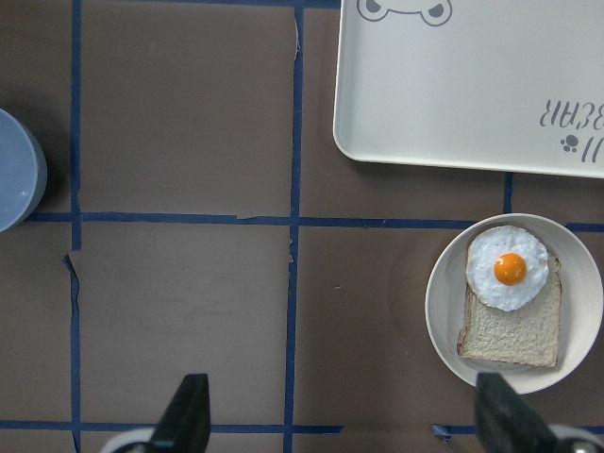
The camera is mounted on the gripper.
The gap from the gripper tips to the plate at [579, 276] is around 0.430 meters.
